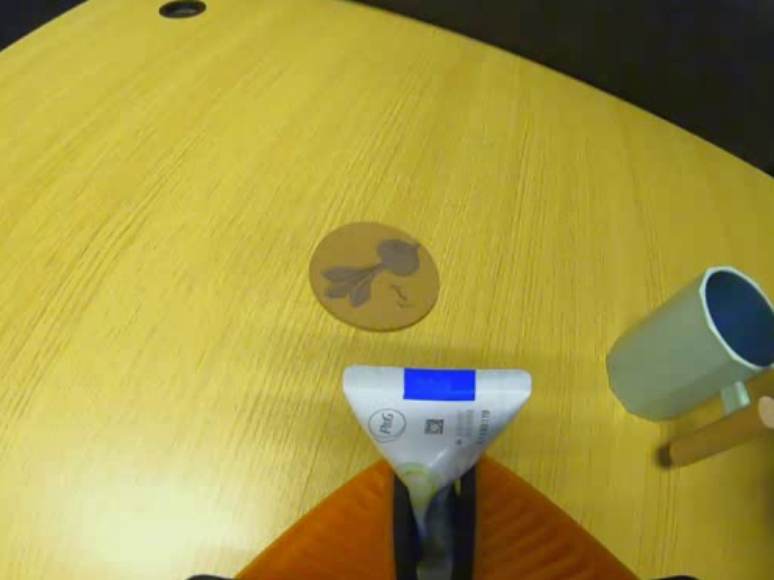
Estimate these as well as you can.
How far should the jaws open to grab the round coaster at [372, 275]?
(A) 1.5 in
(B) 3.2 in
B
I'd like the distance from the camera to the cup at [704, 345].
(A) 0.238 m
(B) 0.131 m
A
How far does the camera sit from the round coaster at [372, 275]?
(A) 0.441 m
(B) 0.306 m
B
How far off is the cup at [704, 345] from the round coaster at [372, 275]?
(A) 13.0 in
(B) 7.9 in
B
